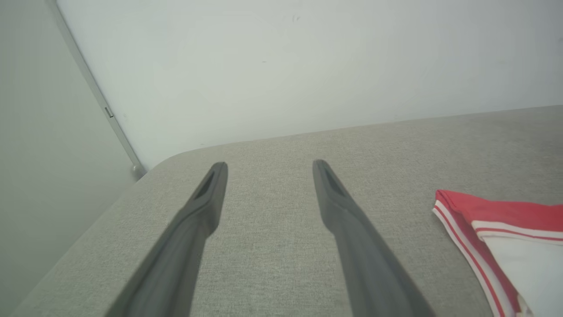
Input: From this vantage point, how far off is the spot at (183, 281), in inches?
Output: 2.4 inches
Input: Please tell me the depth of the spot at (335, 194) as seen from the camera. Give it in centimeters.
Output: 8.3 centimeters
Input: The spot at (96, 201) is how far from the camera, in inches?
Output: 26.0 inches
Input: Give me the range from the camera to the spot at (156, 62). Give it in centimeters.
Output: 64.8 centimeters
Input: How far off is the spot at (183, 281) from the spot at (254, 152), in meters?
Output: 0.400 meters
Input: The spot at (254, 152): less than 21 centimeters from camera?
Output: no
